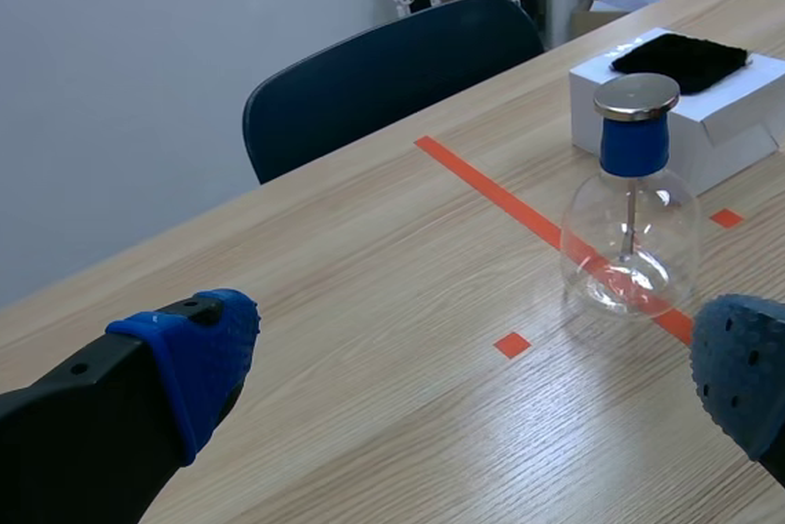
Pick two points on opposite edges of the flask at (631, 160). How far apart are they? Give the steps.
True size ≈ 15.8 cm
Edge pixels: (631, 75), (631, 317)
Apparent size = 317 - 75 = 242 px
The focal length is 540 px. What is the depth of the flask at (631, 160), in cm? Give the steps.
Distance = focal length · true size / apparent size = 540 · 15.8 / 242 = 35.3 cm
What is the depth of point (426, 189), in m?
0.560
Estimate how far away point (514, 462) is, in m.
0.335
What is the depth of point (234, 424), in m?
0.398
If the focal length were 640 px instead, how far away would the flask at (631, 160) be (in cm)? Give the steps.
Distance = focal length · true size / apparent size = 640 · 15.8 / 242 = 41.8 cm
